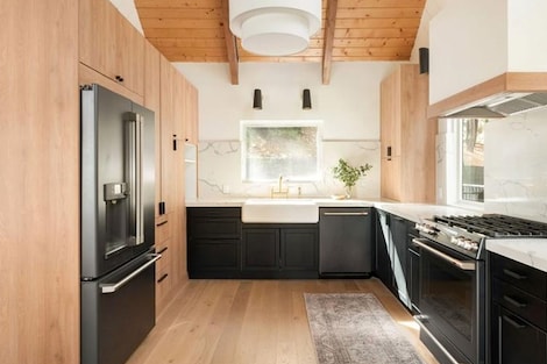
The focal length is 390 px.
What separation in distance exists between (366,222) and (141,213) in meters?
2.57

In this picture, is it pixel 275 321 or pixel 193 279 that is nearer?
pixel 275 321

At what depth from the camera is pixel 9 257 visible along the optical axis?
2.02 metres

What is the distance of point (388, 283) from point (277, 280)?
1191 mm

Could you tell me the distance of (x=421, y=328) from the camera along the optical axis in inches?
108

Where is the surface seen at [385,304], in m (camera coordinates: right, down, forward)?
(1.03, 1.12, 3.56)

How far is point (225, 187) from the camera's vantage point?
5.05 m

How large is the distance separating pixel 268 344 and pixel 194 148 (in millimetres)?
2778

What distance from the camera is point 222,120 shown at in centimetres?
502

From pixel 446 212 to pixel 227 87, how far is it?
309 centimetres

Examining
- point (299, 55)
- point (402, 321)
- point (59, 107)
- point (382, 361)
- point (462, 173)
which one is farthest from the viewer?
point (299, 55)

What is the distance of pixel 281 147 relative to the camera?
16.6 ft

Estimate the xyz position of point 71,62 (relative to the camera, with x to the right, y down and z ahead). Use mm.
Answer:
(-1041, -620, 1992)

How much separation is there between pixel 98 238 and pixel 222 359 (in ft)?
3.76

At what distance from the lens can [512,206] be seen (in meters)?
2.66

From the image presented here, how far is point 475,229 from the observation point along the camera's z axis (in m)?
2.10

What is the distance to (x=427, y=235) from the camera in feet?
8.65

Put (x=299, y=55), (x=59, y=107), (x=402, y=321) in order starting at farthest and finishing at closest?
(x=299, y=55), (x=402, y=321), (x=59, y=107)

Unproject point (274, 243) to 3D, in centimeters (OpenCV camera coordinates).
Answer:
(1, 68, 430)

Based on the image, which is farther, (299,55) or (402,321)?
(299,55)

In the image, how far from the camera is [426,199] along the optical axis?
13.6ft

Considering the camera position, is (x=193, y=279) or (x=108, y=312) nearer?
(x=108, y=312)

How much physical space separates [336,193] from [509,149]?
2.51 meters
